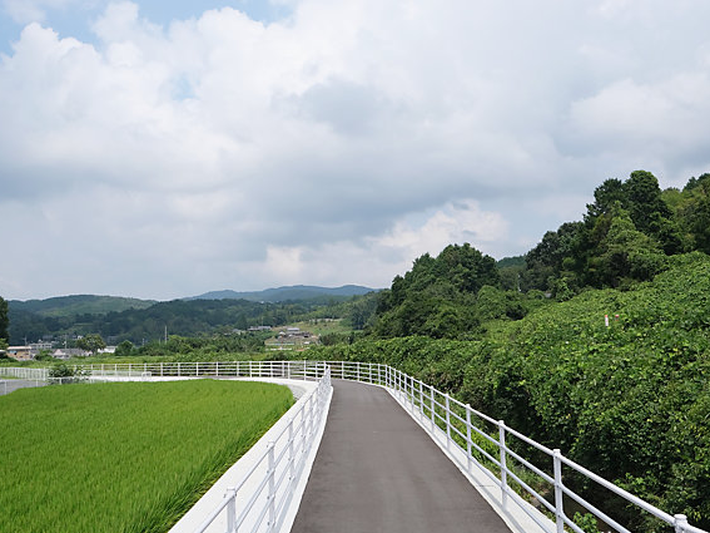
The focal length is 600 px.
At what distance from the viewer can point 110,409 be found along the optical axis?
21290 mm

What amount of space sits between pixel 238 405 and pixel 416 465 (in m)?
10.7

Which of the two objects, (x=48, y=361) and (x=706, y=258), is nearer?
(x=706, y=258)

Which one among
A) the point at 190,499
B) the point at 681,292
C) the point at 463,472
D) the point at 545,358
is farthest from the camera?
the point at 681,292

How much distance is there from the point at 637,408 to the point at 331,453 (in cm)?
579

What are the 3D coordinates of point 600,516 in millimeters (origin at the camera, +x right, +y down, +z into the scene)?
(2158, 2195, 5427)

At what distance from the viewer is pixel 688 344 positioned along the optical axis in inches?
460

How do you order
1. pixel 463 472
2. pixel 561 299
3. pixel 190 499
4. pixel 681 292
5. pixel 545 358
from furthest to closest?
1. pixel 561 299
2. pixel 681 292
3. pixel 545 358
4. pixel 463 472
5. pixel 190 499

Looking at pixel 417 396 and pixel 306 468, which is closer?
pixel 306 468

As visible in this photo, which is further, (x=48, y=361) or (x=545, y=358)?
(x=48, y=361)

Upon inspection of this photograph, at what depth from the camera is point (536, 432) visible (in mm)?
16077

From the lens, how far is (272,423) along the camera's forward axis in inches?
684

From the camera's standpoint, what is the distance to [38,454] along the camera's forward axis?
1228cm

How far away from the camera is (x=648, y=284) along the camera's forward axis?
152 feet

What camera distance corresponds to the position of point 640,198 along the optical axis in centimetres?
6960

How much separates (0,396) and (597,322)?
29.2m

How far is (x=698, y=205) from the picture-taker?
58874 millimetres

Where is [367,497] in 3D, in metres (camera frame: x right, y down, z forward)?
(0.18, 3.32, 8.74)

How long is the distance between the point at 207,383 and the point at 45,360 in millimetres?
53449

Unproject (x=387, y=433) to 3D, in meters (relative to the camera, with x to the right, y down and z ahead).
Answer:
(0.80, 4.12, 15.03)

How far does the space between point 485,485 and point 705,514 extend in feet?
9.63

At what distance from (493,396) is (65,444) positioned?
1147cm

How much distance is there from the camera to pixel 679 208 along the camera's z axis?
242 ft
